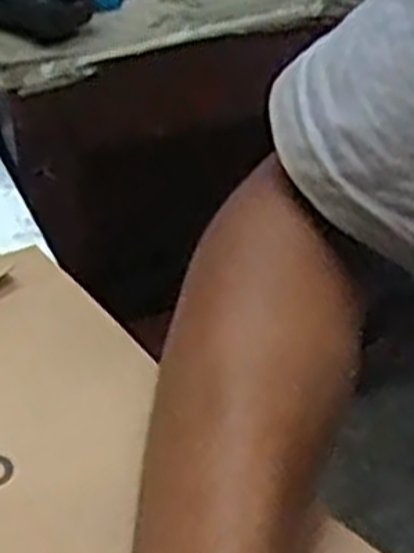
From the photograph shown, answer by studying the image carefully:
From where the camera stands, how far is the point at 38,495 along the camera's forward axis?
1.379 ft

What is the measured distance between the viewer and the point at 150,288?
2.449 feet

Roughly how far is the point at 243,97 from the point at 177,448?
42.0cm

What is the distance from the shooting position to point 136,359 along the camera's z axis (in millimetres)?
480

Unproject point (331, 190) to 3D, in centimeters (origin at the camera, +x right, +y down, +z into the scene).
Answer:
(4.6, -3.2, 40.4)

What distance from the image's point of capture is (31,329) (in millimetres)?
497

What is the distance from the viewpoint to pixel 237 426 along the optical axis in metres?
0.357

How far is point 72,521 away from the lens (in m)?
0.410

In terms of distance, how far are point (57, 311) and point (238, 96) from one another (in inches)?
11.19

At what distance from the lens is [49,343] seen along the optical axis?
0.491 m

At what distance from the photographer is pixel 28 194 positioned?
0.703 meters

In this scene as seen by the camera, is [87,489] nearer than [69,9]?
Yes

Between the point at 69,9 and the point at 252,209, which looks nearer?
the point at 252,209

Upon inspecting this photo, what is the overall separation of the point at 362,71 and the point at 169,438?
0.149 metres

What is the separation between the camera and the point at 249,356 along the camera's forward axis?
38.4 cm

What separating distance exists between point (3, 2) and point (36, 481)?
1.350 feet

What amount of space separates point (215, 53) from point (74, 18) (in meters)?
0.098

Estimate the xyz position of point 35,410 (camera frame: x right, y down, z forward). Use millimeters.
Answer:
(-75, 59, 455)

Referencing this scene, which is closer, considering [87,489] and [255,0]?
[87,489]

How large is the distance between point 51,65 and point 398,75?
362 mm

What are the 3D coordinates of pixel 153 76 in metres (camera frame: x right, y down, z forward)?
(-0.037, -0.133, 0.713)
